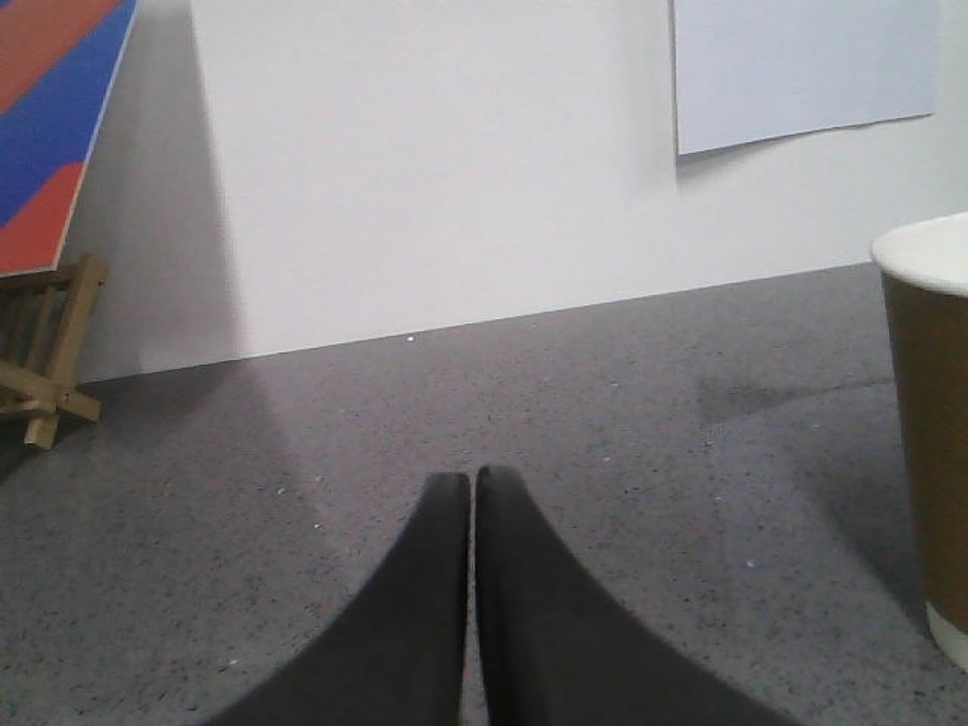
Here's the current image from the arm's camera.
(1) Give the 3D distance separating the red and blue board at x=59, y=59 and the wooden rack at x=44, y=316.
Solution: 8.6 inches
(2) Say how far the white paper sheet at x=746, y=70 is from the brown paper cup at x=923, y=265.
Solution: 15.3 inches
